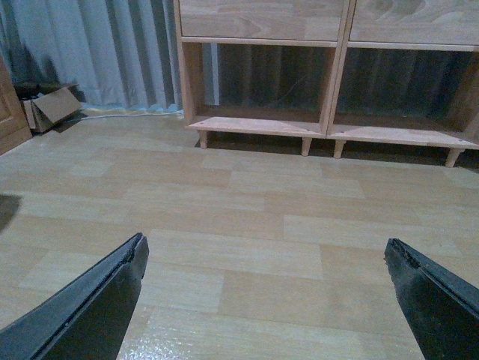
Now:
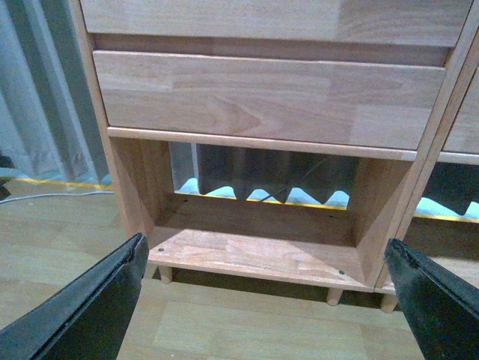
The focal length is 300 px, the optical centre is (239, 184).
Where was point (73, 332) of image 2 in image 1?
on the gripper
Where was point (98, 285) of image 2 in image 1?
on the gripper
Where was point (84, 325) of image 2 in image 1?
on the gripper
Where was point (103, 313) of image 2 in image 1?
on the gripper
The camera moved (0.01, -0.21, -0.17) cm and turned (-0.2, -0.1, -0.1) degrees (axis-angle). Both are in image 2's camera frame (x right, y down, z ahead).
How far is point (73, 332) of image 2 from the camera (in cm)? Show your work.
Match in image 1: it moves with the camera, so can't triangulate
Depth by eye ~ 6.5 cm
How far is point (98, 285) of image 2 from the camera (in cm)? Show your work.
Match in image 1: it moves with the camera, so can't triangulate
Depth by eye ~ 7.4 cm
